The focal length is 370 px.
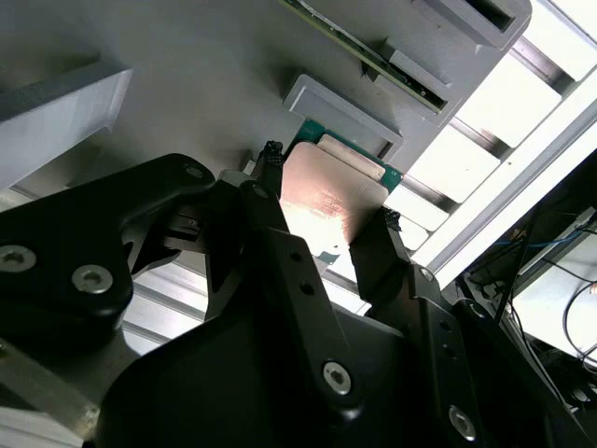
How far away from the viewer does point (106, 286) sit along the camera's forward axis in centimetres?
6.4

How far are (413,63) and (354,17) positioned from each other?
0.034 m

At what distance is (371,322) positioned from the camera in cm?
8.9

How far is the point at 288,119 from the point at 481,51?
9.2 cm

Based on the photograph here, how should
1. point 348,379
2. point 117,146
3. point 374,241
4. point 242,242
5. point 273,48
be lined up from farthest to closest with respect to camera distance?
point 117,146 → point 273,48 → point 374,241 → point 242,242 → point 348,379

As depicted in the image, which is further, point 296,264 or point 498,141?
point 498,141

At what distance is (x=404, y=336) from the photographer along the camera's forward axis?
0.092 metres

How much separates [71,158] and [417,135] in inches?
7.10

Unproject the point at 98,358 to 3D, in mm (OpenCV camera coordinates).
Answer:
(-33, 23, 61)

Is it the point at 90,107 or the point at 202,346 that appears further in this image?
the point at 90,107

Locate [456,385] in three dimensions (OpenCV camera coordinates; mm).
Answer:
(32, 33, 74)

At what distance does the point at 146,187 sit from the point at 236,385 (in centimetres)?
5.4

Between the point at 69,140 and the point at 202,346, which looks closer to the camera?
the point at 202,346

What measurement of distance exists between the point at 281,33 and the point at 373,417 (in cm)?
15.3

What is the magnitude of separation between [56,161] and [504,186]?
0.803 ft

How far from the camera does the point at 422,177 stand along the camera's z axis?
20.4 centimetres

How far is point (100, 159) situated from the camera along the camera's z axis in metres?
0.195

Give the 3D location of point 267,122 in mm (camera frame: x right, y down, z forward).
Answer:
(-15, -49, 182)

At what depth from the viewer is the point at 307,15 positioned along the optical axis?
141mm

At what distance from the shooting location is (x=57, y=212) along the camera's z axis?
7.3cm

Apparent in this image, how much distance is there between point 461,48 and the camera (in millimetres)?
161

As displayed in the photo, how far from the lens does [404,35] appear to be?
0.159 metres

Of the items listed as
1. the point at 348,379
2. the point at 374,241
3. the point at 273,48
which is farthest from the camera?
the point at 273,48
